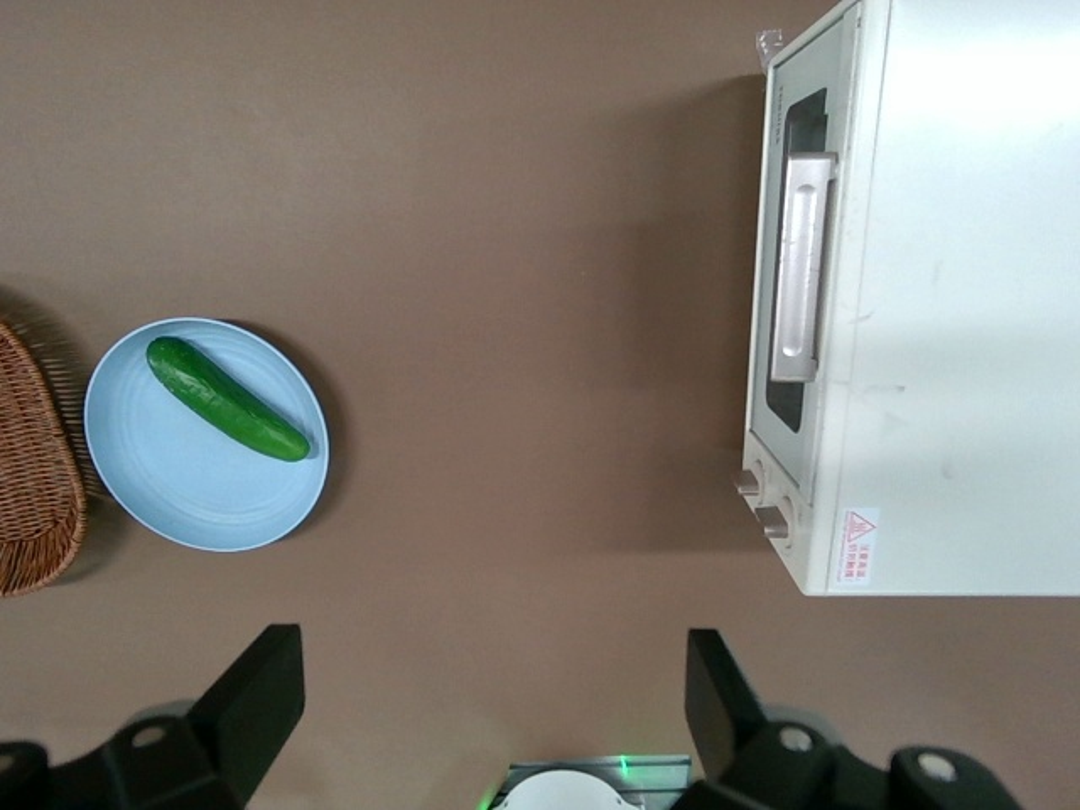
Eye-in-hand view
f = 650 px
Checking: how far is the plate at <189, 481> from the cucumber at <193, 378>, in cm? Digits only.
12.1
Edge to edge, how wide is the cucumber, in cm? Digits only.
4.1
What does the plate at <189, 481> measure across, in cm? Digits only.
22.8
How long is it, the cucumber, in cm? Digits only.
15.9
